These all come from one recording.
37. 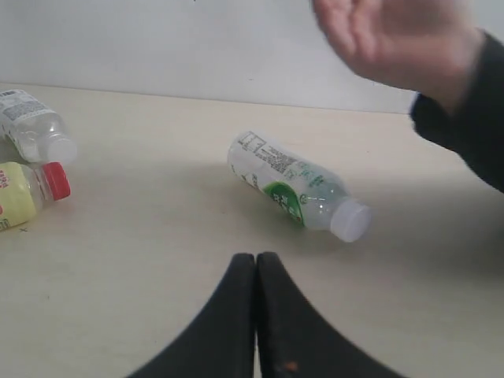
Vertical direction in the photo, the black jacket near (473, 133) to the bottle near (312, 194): down.
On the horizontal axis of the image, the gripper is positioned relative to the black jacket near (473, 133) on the left.
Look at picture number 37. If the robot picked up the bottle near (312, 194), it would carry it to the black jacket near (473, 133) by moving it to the right in the frame.
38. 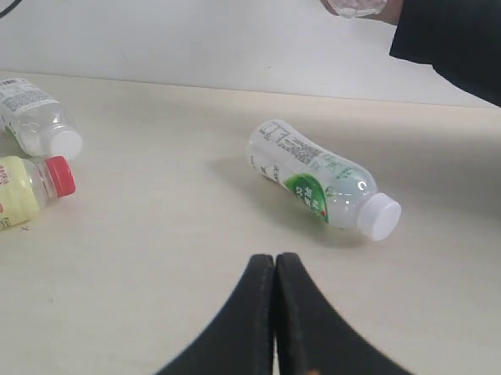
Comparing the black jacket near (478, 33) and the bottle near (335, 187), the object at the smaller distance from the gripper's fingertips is the bottle.
